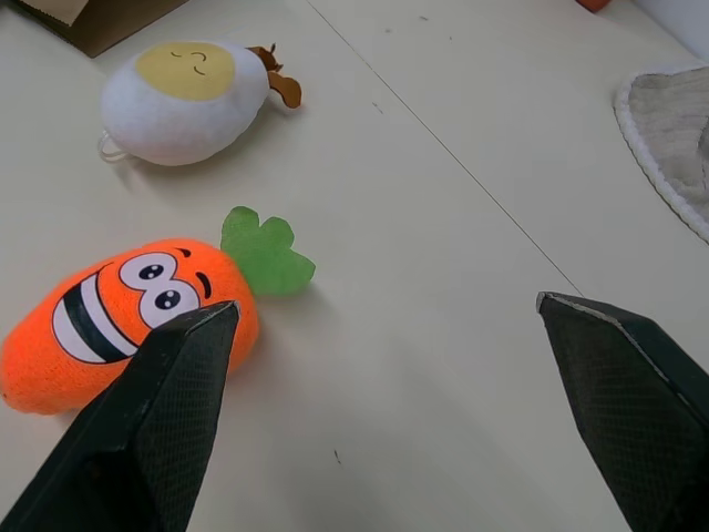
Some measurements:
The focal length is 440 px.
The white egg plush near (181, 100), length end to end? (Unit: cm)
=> 12.8
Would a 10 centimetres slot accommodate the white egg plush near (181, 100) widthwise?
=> Yes
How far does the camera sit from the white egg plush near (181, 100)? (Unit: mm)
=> 232
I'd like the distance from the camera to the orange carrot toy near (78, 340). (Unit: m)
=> 0.160
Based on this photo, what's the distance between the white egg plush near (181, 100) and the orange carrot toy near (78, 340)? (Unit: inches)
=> 5.4
